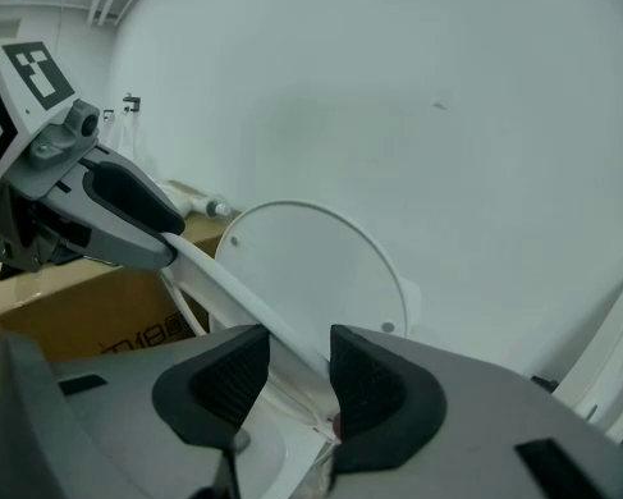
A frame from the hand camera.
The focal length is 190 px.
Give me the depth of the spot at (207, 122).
The depth is 22.5 inches.
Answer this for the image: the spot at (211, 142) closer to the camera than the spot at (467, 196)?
No.
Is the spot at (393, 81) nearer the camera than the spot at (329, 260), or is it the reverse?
That would be the spot at (329, 260).
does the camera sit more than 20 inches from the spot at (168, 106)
Yes.
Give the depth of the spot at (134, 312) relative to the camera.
Looks like 12.7 inches.
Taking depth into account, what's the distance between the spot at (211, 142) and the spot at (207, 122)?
Somewhere around 3.5 inches.
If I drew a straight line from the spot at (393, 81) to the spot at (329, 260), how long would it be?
The distance is about 15.8 inches.
